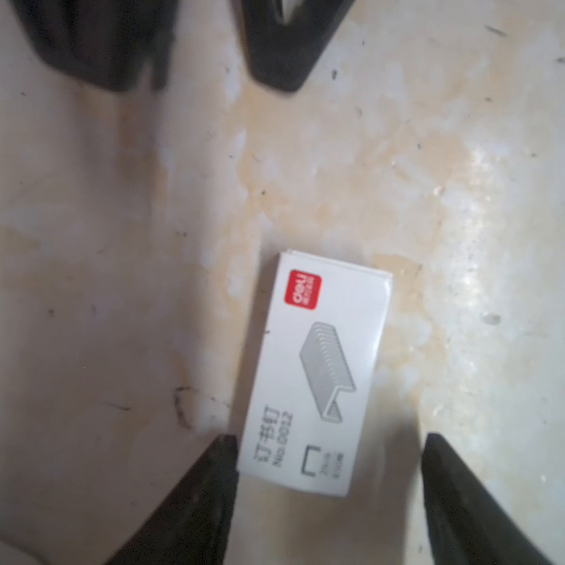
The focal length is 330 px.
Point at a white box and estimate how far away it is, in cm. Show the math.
Location: (329, 296)
Edge pixels: (290, 487), (338, 261)
Size in the image = sqrt((338 - 290)**2 + (487 - 261)**2) = 231 px
True size ~ 5.7 cm
Depth = focal length * true size / size in the image = 330 * 5.7 / 231 = 8.1 cm
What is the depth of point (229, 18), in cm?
9.9
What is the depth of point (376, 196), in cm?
10.0
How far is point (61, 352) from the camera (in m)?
0.101
